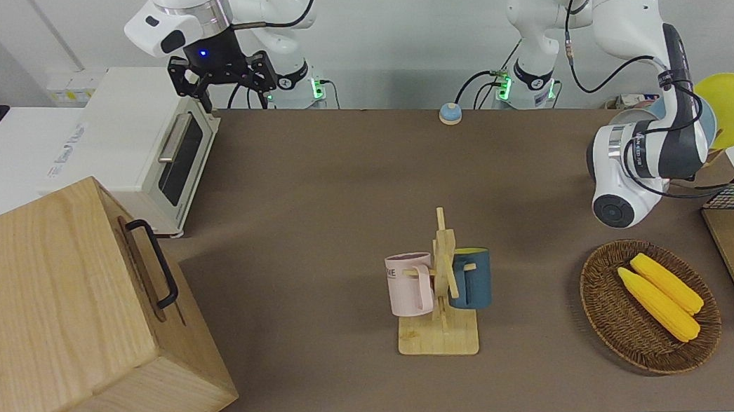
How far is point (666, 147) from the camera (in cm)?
68.4
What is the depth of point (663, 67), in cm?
70.9
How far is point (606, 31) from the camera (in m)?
0.761
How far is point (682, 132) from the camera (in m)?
0.672
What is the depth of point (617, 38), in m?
0.748
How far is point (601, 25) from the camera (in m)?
0.769
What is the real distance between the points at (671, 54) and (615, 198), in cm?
25.2
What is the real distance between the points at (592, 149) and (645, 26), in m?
0.220
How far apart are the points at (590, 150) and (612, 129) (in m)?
0.053
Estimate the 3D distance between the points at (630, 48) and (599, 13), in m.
0.090
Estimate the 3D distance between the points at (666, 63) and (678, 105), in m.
0.074
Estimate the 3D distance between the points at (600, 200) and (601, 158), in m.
0.076
